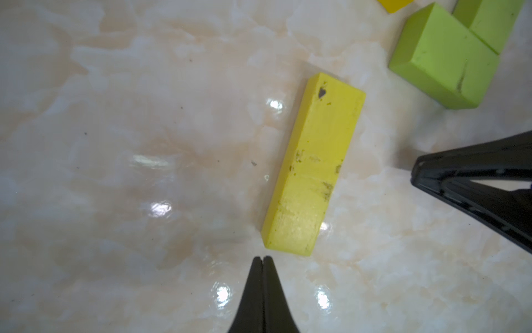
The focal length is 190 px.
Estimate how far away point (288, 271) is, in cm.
12.3
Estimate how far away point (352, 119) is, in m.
0.094
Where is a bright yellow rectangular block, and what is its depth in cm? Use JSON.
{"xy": [333, 102], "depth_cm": 9.1}
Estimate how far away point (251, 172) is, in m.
0.104
